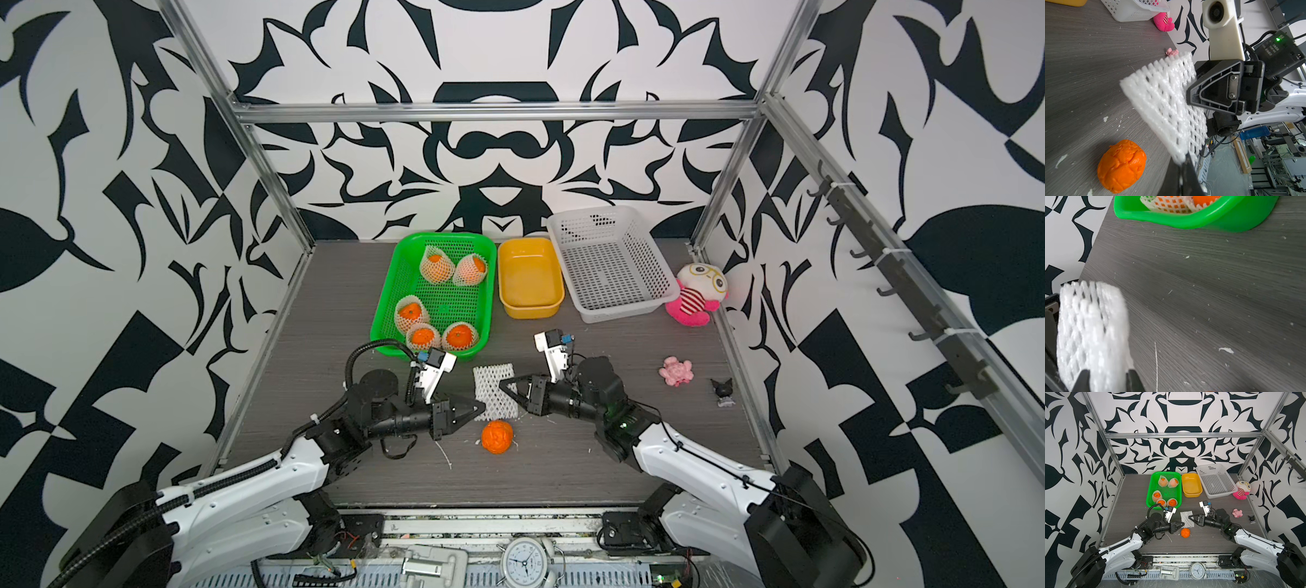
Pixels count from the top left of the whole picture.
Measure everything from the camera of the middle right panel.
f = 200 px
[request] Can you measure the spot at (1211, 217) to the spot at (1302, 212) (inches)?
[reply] roughly 4.2 in
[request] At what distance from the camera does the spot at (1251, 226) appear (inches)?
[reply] Its depth is about 10.5 in.
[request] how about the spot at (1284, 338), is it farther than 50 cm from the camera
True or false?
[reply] False
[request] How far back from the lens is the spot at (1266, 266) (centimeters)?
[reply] Its depth is about 25.8 cm.
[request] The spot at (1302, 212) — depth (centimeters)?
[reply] Somewhere near 24.9 cm.
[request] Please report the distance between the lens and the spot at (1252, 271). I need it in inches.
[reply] 10.5 in from the camera.
